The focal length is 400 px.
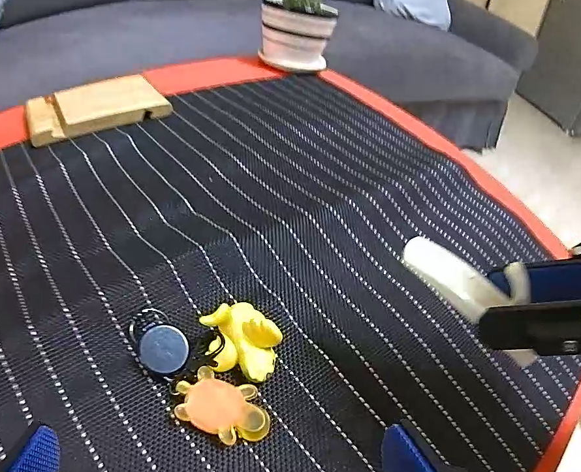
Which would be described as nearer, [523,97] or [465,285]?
[465,285]

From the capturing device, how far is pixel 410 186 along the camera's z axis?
0.336 metres

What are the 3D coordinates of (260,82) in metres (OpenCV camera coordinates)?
(-0.029, -0.179, 0.443)

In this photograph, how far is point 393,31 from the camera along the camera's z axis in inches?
40.95

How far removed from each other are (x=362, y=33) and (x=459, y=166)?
674 mm

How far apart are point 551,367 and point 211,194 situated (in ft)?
0.890

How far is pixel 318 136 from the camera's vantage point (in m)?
0.366

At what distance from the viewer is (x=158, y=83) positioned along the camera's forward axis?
402 millimetres

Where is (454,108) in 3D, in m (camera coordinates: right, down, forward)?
(0.588, -0.468, 1.300)

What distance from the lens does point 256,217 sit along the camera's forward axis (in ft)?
0.863

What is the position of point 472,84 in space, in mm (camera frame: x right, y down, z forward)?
(643, -549, 1238)

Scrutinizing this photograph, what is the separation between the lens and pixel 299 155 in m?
0.335

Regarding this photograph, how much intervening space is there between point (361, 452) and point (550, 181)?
6.869 ft

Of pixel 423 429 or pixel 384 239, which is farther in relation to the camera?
pixel 384 239

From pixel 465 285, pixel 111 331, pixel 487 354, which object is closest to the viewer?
pixel 465 285

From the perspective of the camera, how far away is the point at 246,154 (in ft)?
1.048

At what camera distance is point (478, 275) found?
0.157 m

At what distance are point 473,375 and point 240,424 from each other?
0.145 metres

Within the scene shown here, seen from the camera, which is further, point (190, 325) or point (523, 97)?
point (523, 97)

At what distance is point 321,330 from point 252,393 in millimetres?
61

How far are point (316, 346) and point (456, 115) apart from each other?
1377 mm

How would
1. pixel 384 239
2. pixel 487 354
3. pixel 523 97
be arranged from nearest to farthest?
pixel 487 354 < pixel 384 239 < pixel 523 97

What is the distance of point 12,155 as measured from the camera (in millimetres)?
273
